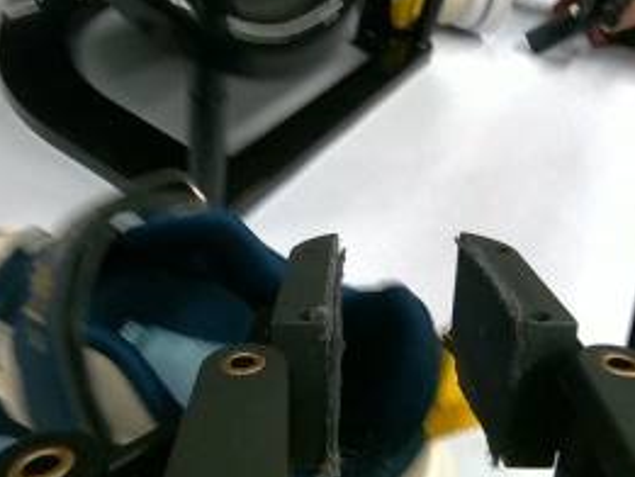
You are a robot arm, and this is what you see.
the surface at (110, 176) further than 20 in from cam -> Nope.
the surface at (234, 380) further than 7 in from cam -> Nope.
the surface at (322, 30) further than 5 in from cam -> Yep.
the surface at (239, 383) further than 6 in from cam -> Nope.
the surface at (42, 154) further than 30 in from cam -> Nope.
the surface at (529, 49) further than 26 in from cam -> Nope.
